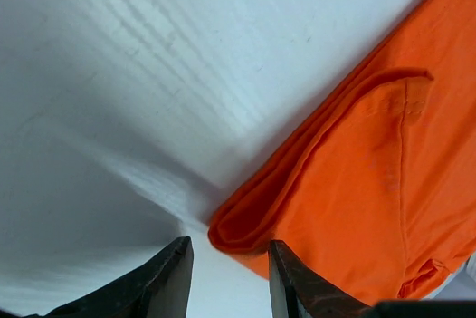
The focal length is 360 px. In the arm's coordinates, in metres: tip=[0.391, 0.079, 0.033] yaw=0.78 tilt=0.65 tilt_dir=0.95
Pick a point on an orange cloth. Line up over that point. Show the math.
Orange cloth: pixel (398, 176)
Where the gripper would land: (229, 247)
Offset right in the picture ≈ 0.116 m
Offset up in the picture ≈ -0.016 m (as if seen from straight overhead; perspective puts the point's pixel above the landing spot)
Picture right, in the arm's axes = (cos(yaw), sin(yaw)) = (cos(0.78), sin(0.78)) = (0.711, 0.703)
Picture up, in the arm's axes = (-sin(yaw), cos(yaw)) = (-0.703, 0.711)
Move = offset right × picture right + offset up × picture up = 0.116 × (0.711, 0.703) + (-0.016) × (-0.703, 0.711) = (0.094, 0.070) m
Target = tip + move = (0.391, 0.079) + (0.094, 0.070) = (0.485, 0.149) m
Distance to move = √(0.094² + 0.070²) = 0.117 m
Already lined up (within 0.02 m)? 0.117 ≥ 0.02, so no
